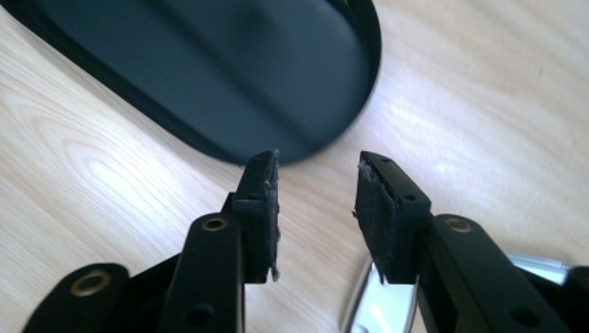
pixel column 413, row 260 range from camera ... 75 millimeters
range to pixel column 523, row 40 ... 216 millimeters
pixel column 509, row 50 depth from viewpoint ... 216 millimeters
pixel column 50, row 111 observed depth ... 220 millimeters
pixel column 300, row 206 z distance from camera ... 211 millimeters
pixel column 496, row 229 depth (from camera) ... 207 millimeters
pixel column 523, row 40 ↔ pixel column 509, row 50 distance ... 12 millimeters
